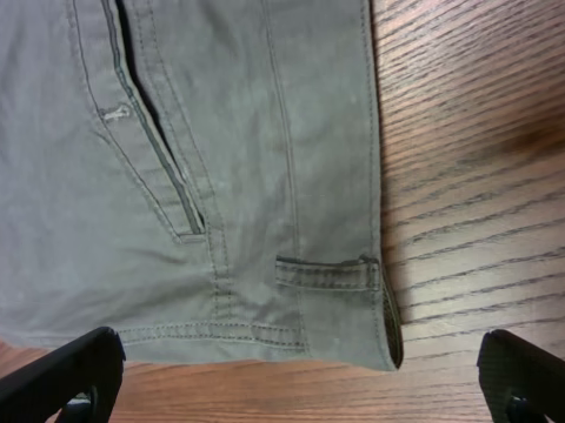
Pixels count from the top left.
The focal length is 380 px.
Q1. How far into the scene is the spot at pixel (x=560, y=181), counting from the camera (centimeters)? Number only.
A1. 12.9

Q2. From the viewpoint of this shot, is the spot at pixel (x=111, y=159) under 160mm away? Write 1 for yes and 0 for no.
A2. 0

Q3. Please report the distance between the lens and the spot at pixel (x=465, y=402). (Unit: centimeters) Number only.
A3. 17.7

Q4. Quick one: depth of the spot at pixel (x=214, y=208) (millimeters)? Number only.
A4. 197

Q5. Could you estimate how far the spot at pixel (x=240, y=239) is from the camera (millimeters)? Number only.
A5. 196

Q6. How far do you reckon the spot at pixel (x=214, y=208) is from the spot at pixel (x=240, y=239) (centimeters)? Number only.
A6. 2.1

